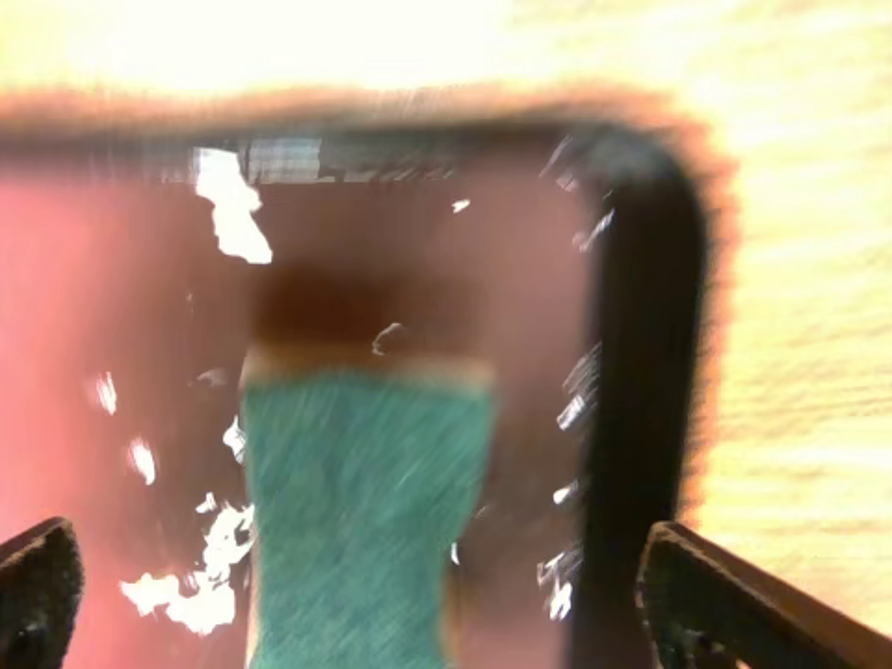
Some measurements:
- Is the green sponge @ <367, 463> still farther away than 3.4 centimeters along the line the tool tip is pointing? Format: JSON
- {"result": true}
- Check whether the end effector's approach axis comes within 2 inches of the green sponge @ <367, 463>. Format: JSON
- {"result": true}
